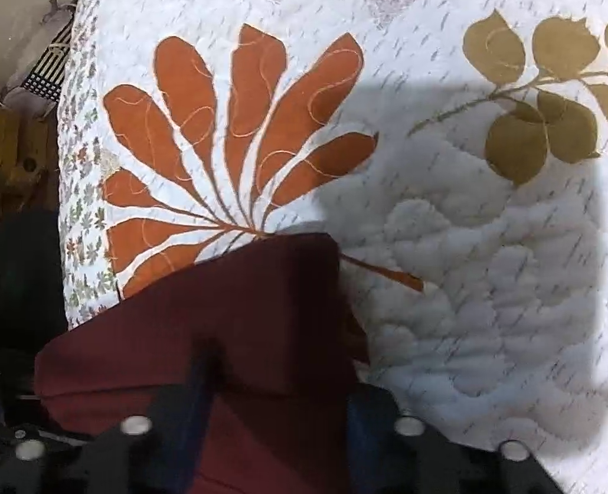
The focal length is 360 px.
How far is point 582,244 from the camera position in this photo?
0.083 metres

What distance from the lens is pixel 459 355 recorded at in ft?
0.337

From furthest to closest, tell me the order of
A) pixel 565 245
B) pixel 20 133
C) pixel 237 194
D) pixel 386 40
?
1. pixel 20 133
2. pixel 237 194
3. pixel 386 40
4. pixel 565 245

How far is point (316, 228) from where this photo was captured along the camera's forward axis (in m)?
0.119

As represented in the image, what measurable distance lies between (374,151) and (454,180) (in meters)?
0.026

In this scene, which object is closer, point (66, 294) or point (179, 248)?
point (179, 248)

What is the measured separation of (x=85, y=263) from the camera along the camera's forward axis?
189 millimetres

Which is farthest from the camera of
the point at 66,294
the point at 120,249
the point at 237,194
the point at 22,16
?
the point at 22,16

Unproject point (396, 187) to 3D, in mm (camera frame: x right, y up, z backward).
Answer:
(28, 18, -108)

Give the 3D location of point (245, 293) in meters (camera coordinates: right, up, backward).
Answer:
(-0.020, -0.016, -0.121)

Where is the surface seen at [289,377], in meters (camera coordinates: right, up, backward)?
(-0.004, -0.042, -0.113)

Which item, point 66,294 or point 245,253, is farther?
point 66,294

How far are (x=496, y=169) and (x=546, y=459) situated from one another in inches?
3.75

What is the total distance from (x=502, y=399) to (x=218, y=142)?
13.7 cm

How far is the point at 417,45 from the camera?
0.336 ft

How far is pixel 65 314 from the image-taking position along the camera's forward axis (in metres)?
0.229

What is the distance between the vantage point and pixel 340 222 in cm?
11.6

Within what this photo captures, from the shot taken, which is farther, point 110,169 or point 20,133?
point 20,133

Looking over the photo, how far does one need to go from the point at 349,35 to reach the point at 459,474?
134 millimetres

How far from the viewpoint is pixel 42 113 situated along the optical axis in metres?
1.230

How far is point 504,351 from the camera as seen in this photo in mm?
96

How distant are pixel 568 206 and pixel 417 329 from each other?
6.1cm

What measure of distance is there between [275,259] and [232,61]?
84mm
